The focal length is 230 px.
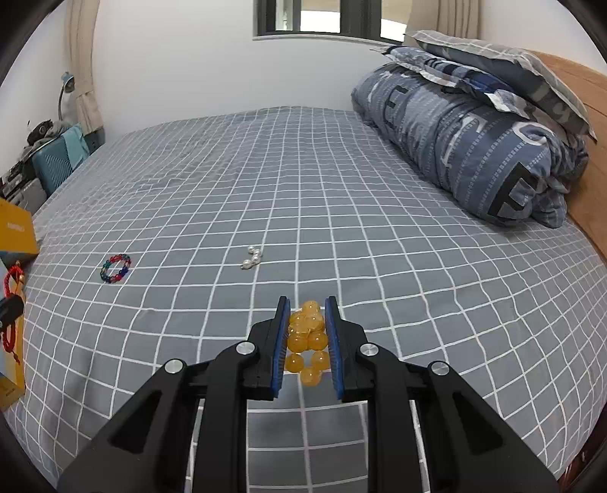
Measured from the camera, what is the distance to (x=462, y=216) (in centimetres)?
41.3

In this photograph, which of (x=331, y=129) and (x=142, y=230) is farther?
(x=331, y=129)

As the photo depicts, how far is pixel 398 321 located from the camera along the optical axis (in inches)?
9.00

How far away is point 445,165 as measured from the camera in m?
0.43

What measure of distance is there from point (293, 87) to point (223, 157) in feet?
1.82

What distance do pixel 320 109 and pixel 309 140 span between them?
34.4 centimetres

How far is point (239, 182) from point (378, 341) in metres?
0.45

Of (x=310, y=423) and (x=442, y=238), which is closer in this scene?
(x=310, y=423)

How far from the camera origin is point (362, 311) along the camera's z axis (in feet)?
0.79

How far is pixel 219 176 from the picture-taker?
1.770 ft

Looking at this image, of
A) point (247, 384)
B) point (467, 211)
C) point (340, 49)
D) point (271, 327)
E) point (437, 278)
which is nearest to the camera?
point (247, 384)

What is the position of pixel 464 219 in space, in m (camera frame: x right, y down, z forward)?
(0.315, -0.058, 0.400)

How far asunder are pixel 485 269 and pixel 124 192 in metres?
0.84

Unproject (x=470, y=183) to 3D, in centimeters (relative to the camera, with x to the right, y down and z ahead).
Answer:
(31.9, -12.6, 37.4)

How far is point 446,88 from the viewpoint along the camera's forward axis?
427 mm

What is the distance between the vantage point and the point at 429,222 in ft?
1.25

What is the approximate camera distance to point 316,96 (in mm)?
923
